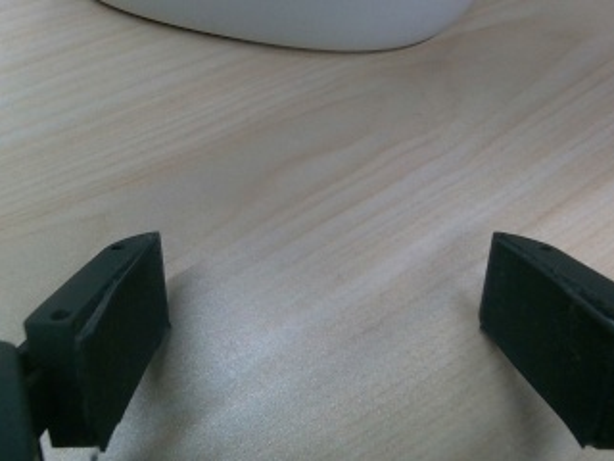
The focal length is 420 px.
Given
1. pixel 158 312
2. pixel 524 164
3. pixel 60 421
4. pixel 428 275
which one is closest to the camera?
pixel 60 421

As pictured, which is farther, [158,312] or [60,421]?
[158,312]

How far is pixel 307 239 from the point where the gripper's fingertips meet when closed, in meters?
0.008

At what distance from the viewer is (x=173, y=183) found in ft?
0.41

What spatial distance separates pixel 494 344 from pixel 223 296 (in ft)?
0.23

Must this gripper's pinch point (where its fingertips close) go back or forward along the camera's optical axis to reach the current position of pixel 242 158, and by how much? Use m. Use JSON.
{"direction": "forward", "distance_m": 0.019}

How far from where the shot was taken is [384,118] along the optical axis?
14.4 centimetres

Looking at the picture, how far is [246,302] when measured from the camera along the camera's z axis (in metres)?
0.11

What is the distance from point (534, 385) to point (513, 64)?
0.416 ft

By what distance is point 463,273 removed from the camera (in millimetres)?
118

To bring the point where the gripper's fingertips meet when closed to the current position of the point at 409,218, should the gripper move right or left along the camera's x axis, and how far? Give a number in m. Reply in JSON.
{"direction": "right", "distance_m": 0.027}

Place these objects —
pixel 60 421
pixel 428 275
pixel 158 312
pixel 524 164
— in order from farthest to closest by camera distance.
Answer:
pixel 524 164, pixel 428 275, pixel 158 312, pixel 60 421

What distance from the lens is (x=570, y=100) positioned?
6.01 inches

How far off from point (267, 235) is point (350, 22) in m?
0.09

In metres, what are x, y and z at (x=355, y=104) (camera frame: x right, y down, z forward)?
(0.017, -0.044, 0.147)

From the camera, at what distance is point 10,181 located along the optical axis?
12.3 cm

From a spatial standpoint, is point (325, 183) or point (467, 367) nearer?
point (467, 367)

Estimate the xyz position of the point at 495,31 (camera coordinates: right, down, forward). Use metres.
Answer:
(0.075, -0.079, 0.170)

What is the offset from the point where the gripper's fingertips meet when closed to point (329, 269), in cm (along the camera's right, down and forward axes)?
(0.3, 0.3, 0.2)

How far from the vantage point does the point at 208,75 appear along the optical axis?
149mm

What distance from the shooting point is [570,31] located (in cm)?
17.2

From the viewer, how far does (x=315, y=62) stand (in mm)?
156

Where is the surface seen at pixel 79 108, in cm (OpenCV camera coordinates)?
(-7.9, -4.2, 13.9)

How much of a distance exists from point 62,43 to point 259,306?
0.428 feet

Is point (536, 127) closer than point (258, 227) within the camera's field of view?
No

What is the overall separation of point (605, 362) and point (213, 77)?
0.14 m

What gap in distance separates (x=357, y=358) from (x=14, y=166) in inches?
4.70
